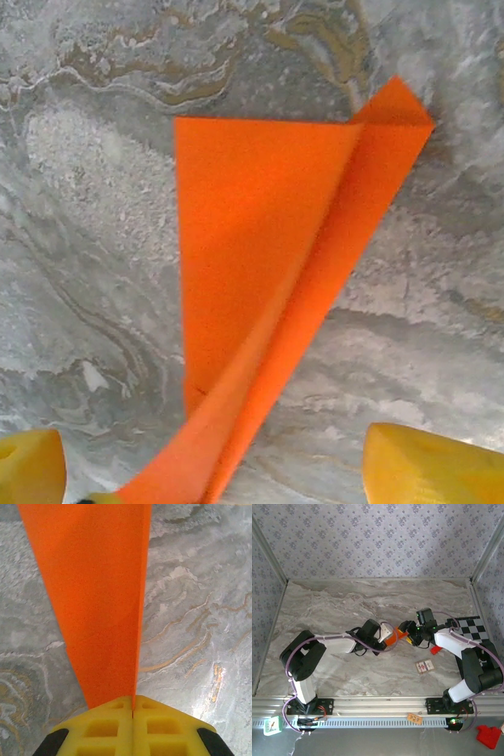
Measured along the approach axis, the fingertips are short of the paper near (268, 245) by 2.5 inches.
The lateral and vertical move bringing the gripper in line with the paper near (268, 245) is 0.7 inches to the right and 0.7 inches up.
